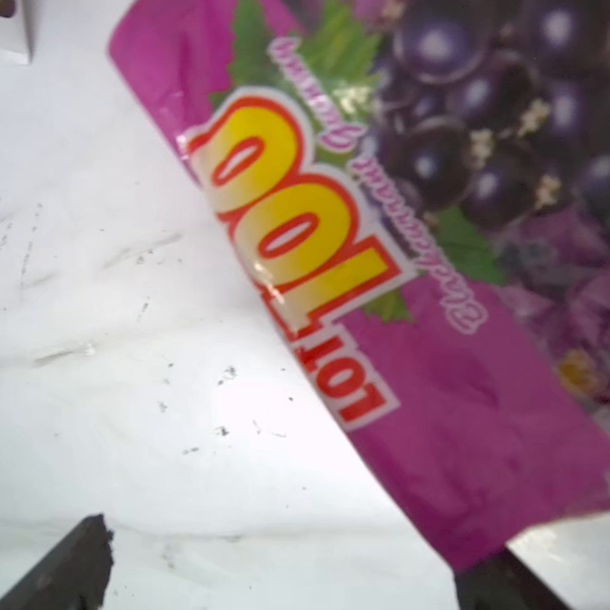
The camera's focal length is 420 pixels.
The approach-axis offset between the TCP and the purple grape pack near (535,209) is 8mm.
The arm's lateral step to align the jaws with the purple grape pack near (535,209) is 45mm right.
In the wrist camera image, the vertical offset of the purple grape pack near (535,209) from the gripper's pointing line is 69mm up.
